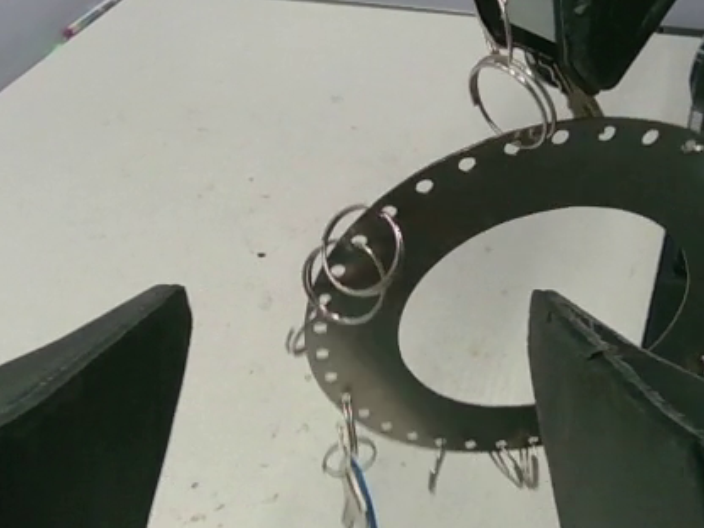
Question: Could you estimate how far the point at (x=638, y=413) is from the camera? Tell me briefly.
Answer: Looks like 85 millimetres.

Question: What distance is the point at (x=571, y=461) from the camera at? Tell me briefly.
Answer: Estimated at 118 millimetres.

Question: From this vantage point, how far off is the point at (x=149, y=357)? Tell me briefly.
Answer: Estimated at 127 millimetres.

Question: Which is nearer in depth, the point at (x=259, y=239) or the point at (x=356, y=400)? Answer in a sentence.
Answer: It looks like the point at (x=356, y=400) is nearer.

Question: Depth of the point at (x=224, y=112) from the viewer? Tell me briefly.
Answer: 717 millimetres.

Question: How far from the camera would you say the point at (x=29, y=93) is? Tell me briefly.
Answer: Close to 800 millimetres.

